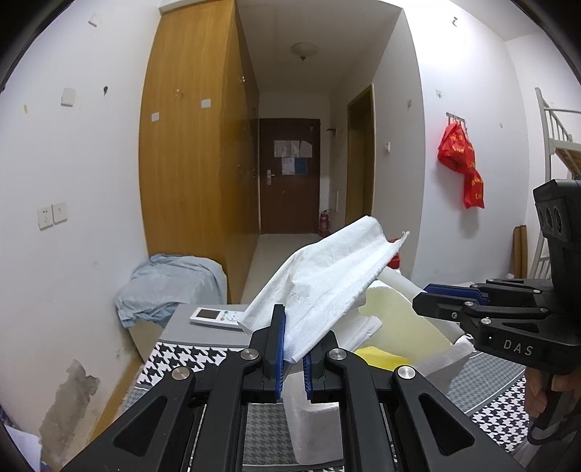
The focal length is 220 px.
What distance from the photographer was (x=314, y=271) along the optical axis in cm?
12.3

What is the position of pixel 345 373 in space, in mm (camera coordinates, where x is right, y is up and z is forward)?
(18, -41, 66)

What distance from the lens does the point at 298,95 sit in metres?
3.185

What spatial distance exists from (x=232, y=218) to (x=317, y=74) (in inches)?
99.36

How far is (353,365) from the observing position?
0.230 feet

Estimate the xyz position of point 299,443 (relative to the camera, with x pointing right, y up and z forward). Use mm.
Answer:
(6, -168, 144)

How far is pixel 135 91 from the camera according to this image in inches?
34.30

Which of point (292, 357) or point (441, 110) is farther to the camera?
point (441, 110)

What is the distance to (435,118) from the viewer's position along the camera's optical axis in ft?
3.442

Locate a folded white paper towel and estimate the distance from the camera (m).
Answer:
[327, 276], 0.116 m

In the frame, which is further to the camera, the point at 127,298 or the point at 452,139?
the point at 452,139

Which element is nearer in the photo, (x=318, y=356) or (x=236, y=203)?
(x=318, y=356)

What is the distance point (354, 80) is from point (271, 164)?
1986mm

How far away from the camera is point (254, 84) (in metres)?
2.394

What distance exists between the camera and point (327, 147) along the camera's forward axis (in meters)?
3.532

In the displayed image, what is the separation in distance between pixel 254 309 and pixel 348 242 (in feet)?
0.228

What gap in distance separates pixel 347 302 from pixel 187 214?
4.614 feet

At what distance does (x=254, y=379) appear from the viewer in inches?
2.65
